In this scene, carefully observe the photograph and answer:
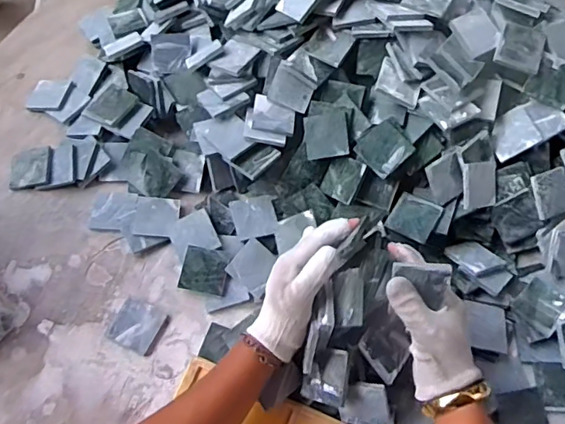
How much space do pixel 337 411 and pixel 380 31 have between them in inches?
16.48

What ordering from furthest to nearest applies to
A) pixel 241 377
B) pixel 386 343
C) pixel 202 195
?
pixel 202 195, pixel 386 343, pixel 241 377

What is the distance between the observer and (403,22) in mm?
575

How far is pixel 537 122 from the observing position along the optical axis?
574mm

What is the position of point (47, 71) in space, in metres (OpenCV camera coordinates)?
(-0.315, -0.188, 0.692)

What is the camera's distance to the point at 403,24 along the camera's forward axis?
0.57 m

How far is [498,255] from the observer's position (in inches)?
23.91

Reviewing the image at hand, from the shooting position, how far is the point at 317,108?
1.990ft

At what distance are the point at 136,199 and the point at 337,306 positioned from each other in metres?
0.29

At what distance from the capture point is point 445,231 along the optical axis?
570 mm

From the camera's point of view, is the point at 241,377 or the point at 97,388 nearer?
the point at 241,377

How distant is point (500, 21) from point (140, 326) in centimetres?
51.7

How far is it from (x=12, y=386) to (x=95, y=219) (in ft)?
0.63

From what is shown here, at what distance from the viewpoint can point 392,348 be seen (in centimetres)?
48.9

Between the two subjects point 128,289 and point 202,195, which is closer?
point 128,289

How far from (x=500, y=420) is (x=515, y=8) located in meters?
0.45

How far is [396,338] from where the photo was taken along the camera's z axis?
495mm

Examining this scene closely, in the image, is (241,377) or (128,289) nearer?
(241,377)

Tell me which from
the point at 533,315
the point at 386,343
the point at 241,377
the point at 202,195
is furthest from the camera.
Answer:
the point at 202,195

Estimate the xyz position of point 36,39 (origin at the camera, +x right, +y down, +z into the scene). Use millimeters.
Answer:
(-338, -236, 708)

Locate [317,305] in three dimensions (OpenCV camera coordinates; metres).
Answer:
(0.031, 0.083, 0.458)

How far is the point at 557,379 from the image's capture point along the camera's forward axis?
0.54 meters

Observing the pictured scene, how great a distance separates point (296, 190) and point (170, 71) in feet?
0.75
